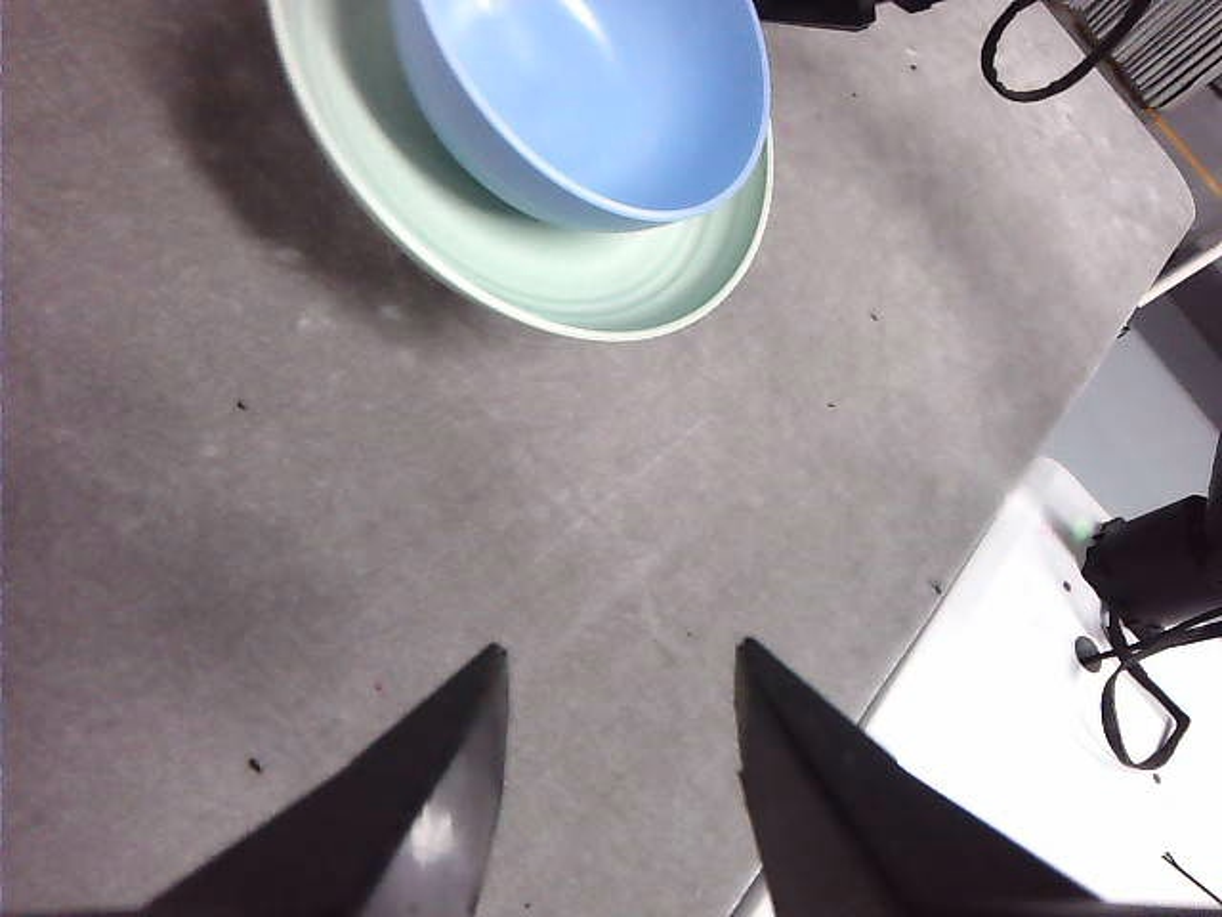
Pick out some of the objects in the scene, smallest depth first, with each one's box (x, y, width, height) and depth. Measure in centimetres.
1. light green plate: [269, 0, 502, 340]; 31.7 cm
2. blue bowl: [388, 0, 381, 231]; 37.9 cm

